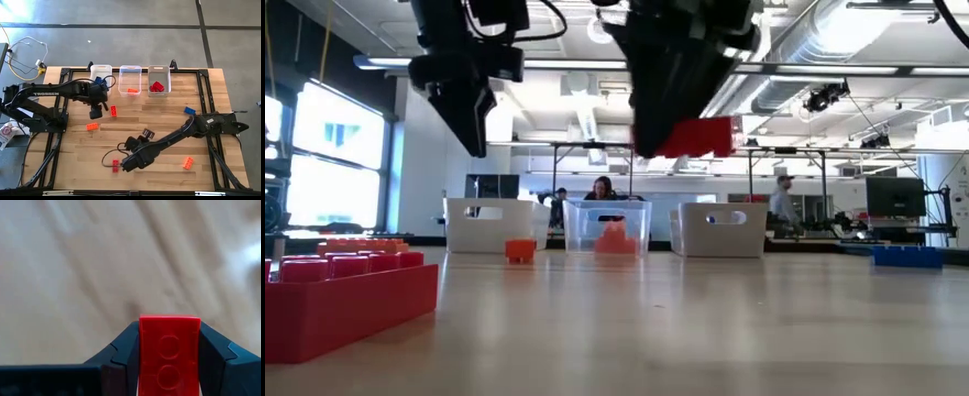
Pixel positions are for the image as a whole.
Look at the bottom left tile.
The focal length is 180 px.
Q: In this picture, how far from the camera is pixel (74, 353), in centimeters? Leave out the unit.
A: 18
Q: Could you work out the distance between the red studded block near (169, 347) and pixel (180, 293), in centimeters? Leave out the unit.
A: 14
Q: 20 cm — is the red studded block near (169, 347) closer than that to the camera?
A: yes
